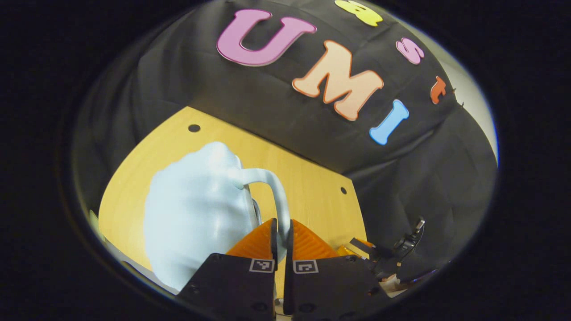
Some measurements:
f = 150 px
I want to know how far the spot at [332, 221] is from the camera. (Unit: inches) It's roughly 22 in from the lens.
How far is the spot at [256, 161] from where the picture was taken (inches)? 22 in, roughly.
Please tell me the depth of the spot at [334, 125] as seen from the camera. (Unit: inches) It's 23 in away.
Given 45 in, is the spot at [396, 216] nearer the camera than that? yes
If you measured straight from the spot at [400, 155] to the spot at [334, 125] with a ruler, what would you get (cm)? The distance is about 53 cm.
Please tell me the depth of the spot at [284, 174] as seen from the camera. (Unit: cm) Close to 61 cm.
